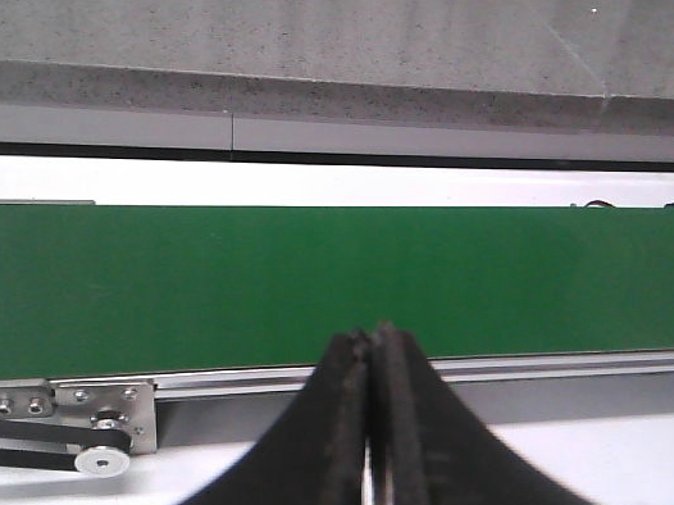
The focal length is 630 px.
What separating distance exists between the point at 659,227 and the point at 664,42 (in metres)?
0.383

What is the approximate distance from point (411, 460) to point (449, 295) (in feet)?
1.143

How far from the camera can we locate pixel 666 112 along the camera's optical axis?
64.4 centimetres

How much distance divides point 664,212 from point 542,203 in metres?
0.138

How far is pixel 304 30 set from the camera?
0.669 metres

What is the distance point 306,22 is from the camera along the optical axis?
68.5 centimetres

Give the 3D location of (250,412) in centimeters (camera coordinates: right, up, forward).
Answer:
(-5.6, -10.4, 42.1)

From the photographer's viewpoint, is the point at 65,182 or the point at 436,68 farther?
the point at 436,68

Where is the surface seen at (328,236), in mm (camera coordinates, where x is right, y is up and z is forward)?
(-6, 12, 453)

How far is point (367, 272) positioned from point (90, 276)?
0.176 metres

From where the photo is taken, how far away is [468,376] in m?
0.389

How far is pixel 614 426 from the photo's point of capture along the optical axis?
1.433 feet

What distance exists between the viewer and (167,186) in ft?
1.945

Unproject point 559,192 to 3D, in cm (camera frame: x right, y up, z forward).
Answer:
(23.4, 6.3, 65.2)

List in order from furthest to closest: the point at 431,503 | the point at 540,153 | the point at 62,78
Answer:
the point at 540,153, the point at 62,78, the point at 431,503

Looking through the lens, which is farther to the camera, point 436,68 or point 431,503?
point 436,68

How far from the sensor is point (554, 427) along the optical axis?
0.432 meters

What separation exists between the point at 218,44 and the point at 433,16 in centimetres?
27.8

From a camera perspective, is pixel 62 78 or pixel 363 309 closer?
pixel 363 309

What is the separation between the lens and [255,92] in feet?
1.922

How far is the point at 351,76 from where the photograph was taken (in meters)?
0.597

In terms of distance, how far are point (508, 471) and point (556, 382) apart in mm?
420

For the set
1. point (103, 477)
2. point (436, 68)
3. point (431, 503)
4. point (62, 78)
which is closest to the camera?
point (431, 503)
